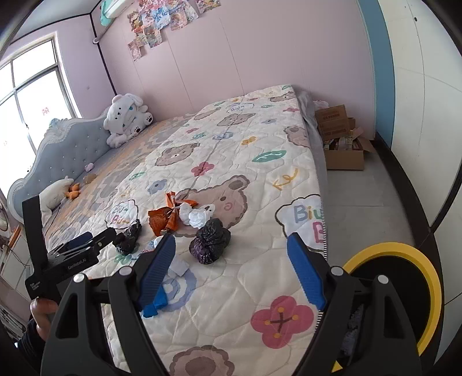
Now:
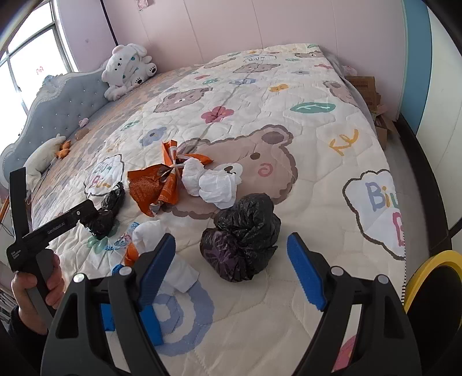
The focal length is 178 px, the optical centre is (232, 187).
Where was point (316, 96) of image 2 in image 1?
[274, 145]
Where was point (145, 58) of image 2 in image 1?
[142, 107]
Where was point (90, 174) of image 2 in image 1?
[109, 214]
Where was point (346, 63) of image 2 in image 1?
[317, 97]
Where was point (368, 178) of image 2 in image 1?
[297, 202]
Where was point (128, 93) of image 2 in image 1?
[128, 142]
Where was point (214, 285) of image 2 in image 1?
[197, 269]
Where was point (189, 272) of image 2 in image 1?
[184, 264]
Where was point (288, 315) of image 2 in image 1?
[235, 282]
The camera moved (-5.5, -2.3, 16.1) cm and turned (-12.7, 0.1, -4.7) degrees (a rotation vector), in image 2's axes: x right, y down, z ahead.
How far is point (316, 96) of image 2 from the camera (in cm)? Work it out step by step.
Match in image 1: (274, 145)
Lens distortion: too large to triangulate
Depth ≈ 37.1 cm
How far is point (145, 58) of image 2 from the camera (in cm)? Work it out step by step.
Match in image 1: (142, 107)
Lens distortion: too large to triangulate
Depth ≈ 140.1 cm
